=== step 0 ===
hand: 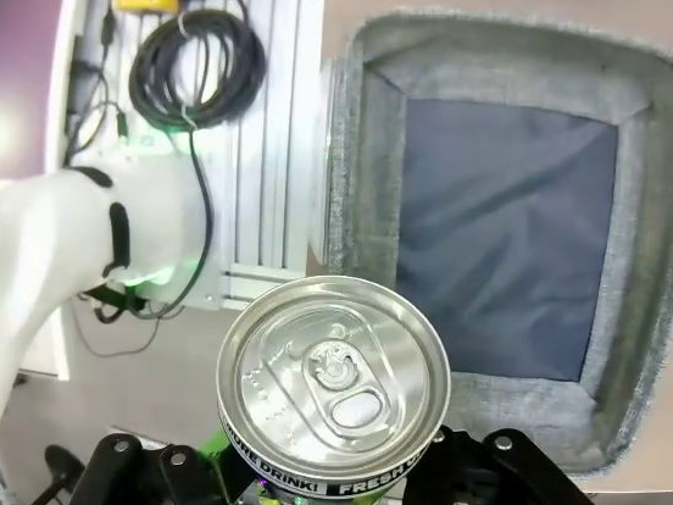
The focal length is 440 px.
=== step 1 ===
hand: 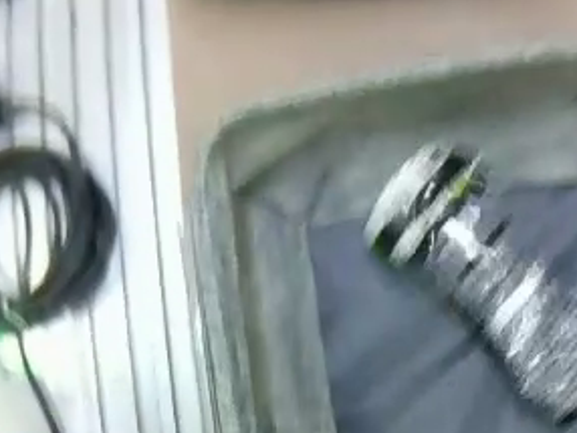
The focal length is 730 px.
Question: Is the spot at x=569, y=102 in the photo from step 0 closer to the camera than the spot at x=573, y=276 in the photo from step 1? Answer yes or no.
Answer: yes

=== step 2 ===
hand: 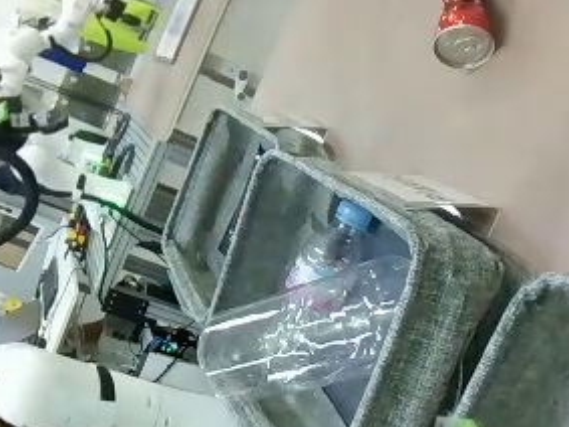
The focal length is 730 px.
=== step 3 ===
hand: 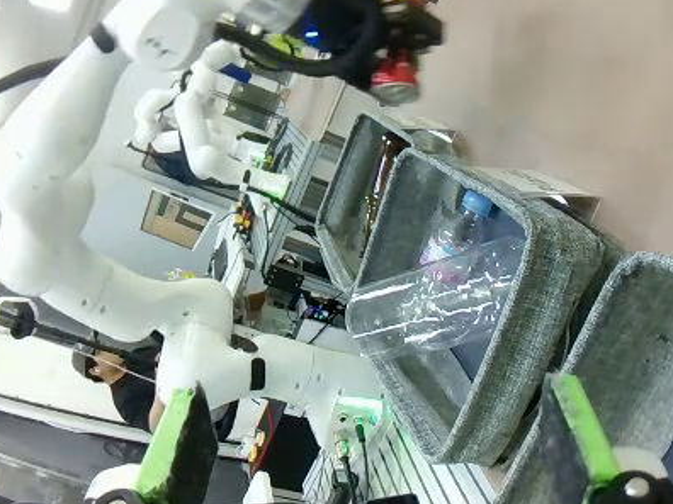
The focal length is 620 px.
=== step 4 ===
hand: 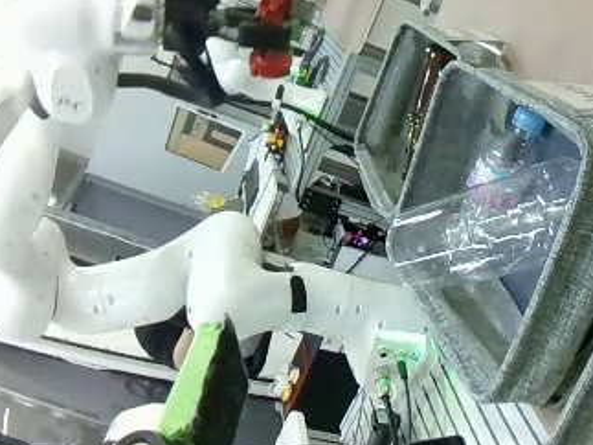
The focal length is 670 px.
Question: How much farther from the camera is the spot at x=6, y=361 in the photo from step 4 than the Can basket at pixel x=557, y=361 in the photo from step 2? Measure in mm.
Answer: 3484 millimetres

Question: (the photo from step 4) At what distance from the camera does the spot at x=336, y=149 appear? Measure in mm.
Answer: 2537 millimetres

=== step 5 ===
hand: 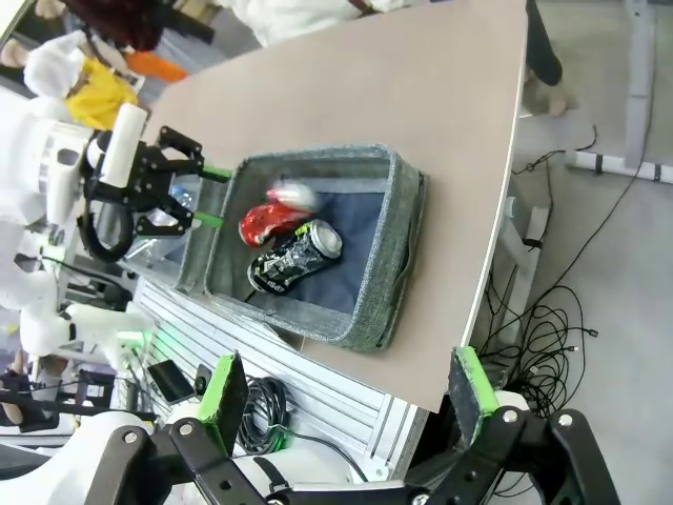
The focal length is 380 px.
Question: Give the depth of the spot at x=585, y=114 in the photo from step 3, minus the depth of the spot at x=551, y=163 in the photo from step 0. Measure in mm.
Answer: 264 millimetres

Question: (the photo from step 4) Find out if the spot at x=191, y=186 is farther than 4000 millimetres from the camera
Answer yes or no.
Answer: yes

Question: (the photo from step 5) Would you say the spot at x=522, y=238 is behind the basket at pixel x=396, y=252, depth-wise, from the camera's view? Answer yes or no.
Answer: yes

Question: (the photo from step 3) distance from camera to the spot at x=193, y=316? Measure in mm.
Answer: 975 millimetres

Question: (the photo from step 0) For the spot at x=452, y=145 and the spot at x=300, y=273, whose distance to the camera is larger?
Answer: the spot at x=300, y=273

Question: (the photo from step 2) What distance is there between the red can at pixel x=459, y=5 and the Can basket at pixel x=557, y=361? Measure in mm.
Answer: 330 millimetres

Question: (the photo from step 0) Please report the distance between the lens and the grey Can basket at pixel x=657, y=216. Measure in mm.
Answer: 246 millimetres

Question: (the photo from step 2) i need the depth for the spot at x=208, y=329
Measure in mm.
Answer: 701 millimetres

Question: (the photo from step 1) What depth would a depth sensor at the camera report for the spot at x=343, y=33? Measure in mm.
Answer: 383 millimetres

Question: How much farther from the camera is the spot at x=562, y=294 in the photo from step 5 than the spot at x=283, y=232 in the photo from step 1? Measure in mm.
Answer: 764 millimetres

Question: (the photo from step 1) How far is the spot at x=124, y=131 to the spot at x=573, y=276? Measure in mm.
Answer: 356 millimetres

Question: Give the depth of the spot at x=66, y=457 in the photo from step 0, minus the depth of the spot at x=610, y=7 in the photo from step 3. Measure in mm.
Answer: 715 millimetres

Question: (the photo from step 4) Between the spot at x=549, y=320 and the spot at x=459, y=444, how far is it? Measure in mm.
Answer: 405 millimetres

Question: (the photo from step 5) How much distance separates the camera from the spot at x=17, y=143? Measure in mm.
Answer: 299 millimetres

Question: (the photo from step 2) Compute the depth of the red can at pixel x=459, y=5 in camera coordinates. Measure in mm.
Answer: 584 millimetres

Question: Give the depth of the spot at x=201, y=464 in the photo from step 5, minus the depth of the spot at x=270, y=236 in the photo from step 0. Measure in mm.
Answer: -426 millimetres

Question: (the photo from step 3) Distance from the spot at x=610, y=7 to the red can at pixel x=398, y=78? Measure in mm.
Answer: 234 millimetres

